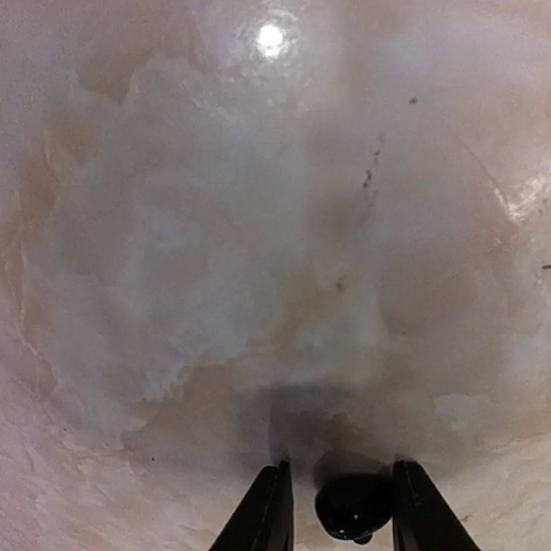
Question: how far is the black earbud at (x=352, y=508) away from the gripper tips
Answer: 0.7 centimetres.

